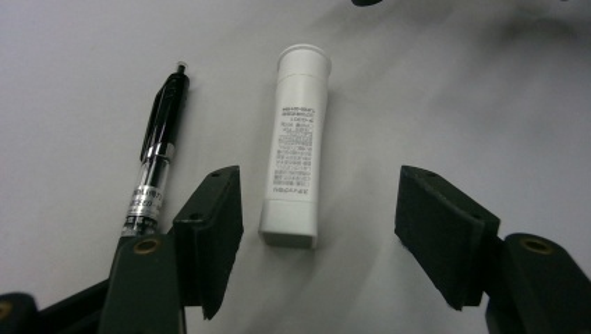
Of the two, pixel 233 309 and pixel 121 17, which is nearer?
pixel 233 309

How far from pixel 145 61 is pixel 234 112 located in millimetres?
69

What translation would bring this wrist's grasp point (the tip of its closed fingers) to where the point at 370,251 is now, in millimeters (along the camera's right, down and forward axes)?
(20, 25, 5)

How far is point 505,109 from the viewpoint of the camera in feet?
0.512

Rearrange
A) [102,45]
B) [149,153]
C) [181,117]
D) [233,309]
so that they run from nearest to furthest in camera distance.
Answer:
[233,309] < [149,153] < [181,117] < [102,45]

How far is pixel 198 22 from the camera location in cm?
19.6

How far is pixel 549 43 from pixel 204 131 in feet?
0.691

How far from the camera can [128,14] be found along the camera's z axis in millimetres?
201

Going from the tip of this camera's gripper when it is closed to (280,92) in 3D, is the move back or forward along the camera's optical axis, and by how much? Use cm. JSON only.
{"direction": "forward", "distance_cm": 1.9}

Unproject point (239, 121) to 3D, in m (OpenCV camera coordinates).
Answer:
(-0.028, -0.023, 0.152)

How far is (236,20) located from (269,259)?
0.157 m

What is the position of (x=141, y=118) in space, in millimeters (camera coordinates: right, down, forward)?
(-79, -25, 154)

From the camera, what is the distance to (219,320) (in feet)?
0.348

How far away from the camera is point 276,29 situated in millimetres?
191

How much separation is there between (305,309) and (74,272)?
0.293ft

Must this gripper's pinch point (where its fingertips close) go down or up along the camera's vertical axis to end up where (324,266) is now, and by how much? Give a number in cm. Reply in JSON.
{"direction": "down", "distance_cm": 3.1}

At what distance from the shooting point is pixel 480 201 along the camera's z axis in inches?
5.08

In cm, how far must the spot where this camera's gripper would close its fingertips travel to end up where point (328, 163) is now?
2.8

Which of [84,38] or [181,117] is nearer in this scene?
[181,117]

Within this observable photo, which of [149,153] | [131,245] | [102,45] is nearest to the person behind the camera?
[131,245]

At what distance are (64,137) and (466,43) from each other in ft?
0.751

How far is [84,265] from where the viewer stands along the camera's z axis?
116mm

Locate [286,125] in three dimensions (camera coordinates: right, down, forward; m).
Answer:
(-0.004, -0.017, 0.121)

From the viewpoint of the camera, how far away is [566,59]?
175 millimetres

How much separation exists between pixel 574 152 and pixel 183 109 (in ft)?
0.623

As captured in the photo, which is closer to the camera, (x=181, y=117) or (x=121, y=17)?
(x=181, y=117)

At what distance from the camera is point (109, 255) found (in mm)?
118
